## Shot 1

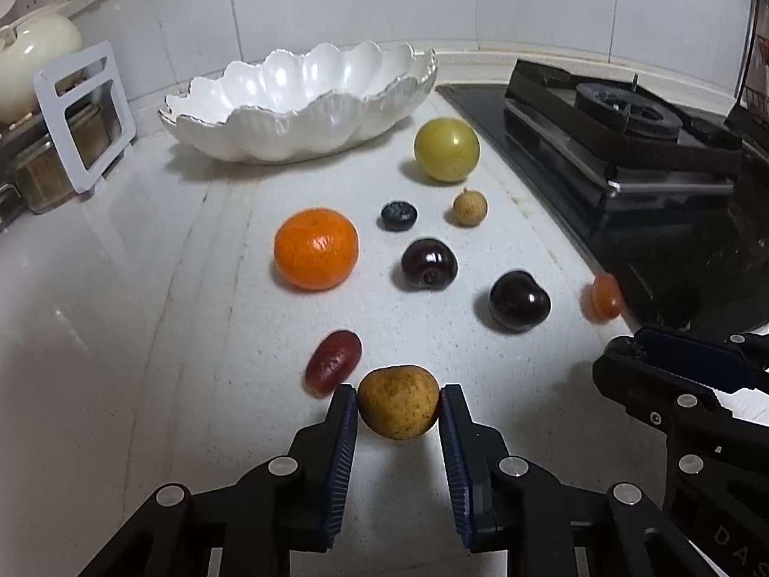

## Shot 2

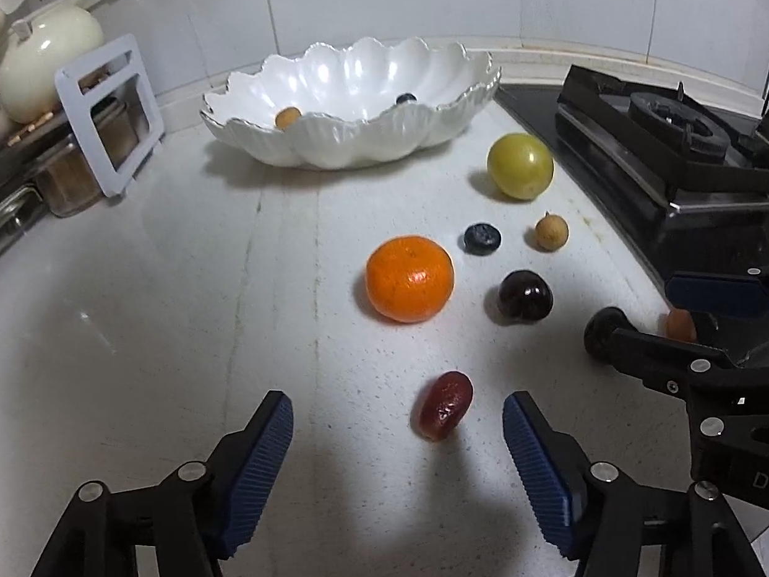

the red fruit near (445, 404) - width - 1.9 centimeters
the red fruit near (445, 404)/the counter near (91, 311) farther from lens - the counter
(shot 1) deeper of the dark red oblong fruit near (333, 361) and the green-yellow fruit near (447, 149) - the green-yellow fruit
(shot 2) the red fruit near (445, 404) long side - 3.2 centimeters
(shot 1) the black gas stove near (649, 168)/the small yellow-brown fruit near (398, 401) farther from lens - the black gas stove
